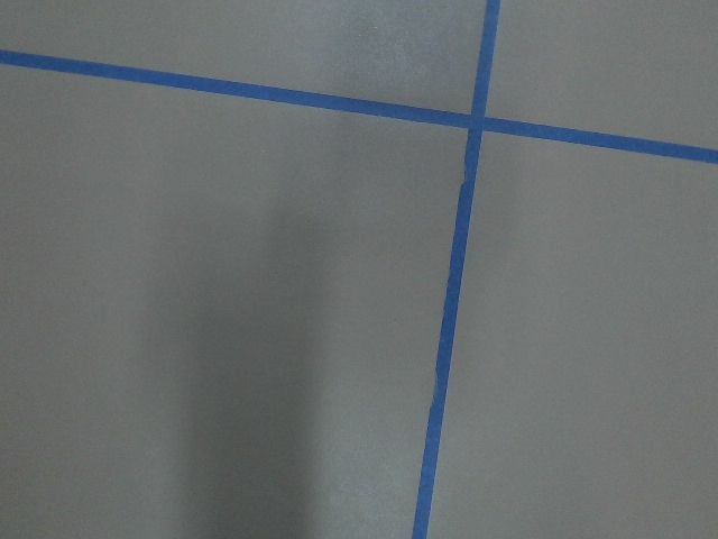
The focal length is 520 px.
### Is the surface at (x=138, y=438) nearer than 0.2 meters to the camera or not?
no

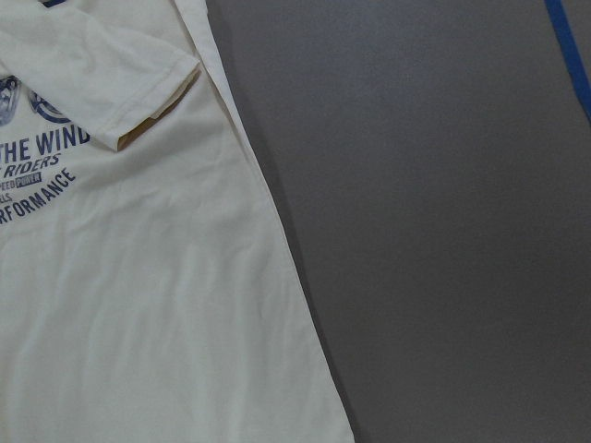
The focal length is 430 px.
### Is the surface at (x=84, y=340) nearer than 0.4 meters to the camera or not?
yes

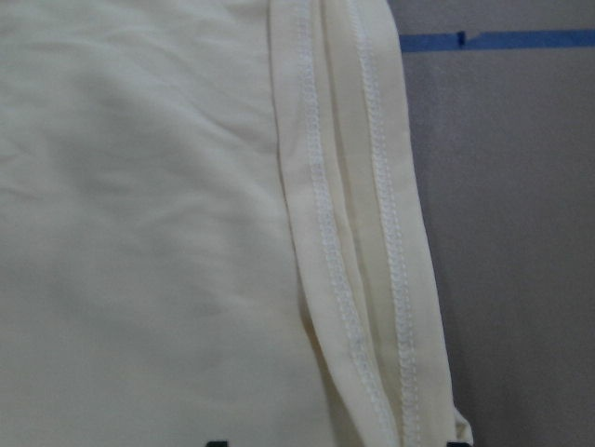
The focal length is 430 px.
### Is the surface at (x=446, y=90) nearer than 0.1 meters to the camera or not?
no

